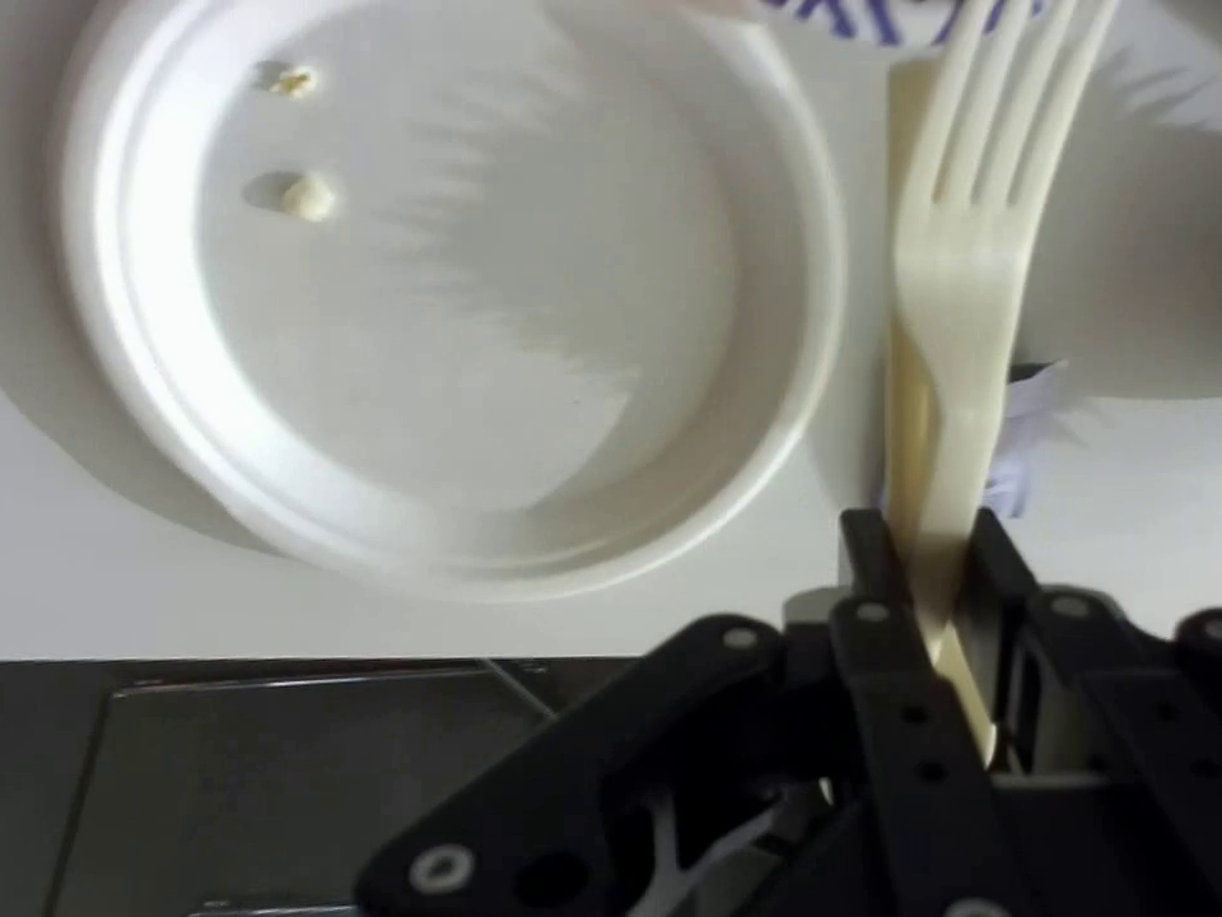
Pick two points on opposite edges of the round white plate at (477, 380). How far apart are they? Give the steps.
Real size ≈ 22.5 cm
Edge pixels: (77, 299), (842, 299)
Size in the image = 842 - 77 = 765 px
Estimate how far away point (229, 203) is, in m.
0.274
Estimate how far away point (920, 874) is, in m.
0.074
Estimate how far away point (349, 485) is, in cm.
32.2
